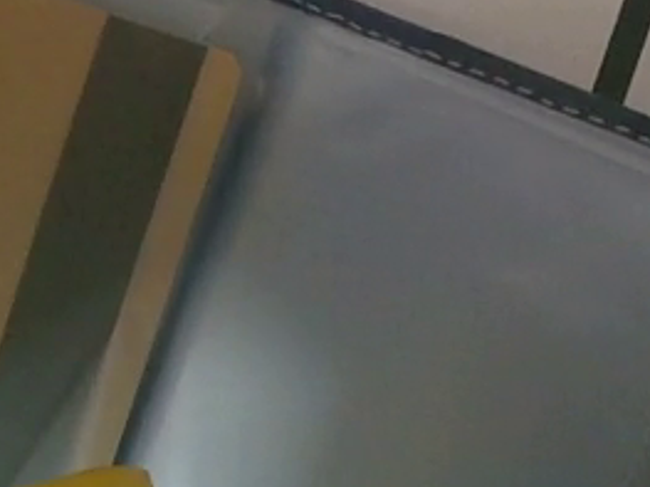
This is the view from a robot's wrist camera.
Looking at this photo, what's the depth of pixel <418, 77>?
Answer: 11.0 cm
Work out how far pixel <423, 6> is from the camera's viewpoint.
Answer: 11.7 cm
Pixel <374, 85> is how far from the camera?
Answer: 11.3 cm
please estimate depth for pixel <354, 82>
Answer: 11.4 cm
